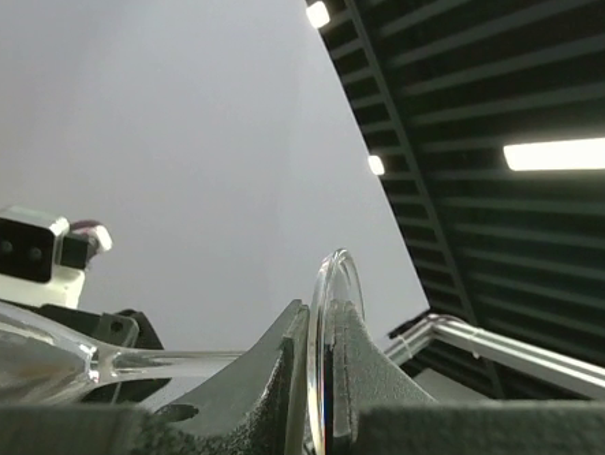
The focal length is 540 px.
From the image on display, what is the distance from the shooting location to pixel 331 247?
893 millimetres

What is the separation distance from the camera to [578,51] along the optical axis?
1.732 m

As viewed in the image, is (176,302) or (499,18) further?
(499,18)

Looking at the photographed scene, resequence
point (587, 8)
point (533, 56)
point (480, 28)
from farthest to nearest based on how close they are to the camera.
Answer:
point (480, 28) > point (533, 56) > point (587, 8)

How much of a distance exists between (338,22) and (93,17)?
2.202m

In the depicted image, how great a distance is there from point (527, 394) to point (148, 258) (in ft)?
9.084

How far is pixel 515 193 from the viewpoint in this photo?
7.775 feet

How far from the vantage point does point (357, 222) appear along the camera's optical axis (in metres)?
0.905

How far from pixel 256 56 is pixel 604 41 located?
1.352 metres

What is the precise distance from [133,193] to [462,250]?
238.4 centimetres

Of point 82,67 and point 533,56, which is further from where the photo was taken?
point 533,56

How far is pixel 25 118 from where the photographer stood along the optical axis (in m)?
0.746

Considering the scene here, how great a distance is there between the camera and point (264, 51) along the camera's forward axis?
843 mm

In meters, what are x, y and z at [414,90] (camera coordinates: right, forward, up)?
(0.532, 2.519, 0.646)

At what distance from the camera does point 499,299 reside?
282.6 centimetres

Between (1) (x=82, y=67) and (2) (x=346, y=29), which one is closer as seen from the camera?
(1) (x=82, y=67)

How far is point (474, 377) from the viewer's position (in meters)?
3.424

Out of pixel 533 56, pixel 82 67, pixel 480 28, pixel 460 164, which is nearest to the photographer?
pixel 82 67

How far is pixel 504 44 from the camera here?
6.594 ft

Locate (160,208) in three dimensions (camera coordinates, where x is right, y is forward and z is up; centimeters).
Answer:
(-20.7, 80.4, 2.8)

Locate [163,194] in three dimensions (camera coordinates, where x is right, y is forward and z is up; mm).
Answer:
(-203, 804, 48)

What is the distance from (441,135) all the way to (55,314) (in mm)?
2469

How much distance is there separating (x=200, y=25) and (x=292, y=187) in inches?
10.92
